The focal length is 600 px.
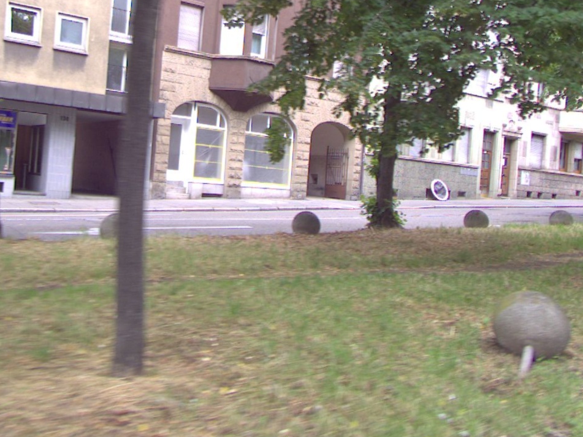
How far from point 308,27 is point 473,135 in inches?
951

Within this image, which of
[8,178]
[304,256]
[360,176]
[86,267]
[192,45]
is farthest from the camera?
[360,176]

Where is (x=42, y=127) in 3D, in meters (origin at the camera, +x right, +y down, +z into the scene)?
(-7.60, -2.65, 17.44)

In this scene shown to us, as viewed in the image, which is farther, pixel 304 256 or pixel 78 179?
pixel 78 179

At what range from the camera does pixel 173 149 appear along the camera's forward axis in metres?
21.3

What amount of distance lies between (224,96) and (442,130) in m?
14.4

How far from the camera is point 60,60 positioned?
17.1 metres

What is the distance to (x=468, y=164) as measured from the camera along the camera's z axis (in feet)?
101

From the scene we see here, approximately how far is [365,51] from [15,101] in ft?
41.9

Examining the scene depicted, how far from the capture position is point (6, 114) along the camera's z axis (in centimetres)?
1632

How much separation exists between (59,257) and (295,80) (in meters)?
3.83

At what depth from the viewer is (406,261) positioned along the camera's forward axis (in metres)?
8.00

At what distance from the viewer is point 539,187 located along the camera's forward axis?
3509 cm

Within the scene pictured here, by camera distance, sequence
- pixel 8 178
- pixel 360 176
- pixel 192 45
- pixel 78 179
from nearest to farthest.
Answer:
1. pixel 8 178
2. pixel 192 45
3. pixel 78 179
4. pixel 360 176

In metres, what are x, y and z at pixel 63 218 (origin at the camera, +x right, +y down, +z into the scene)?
(-4.47, 0.03, 11.35)

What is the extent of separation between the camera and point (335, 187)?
26.2m

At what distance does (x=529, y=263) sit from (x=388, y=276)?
2.72m

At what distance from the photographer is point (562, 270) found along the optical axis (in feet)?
26.8

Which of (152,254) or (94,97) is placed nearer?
(152,254)

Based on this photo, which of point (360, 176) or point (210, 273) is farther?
point (360, 176)

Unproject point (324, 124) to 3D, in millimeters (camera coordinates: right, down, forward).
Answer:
(1401, -4009, 27083)

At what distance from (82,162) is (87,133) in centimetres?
119

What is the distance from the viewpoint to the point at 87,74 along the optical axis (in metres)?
17.8
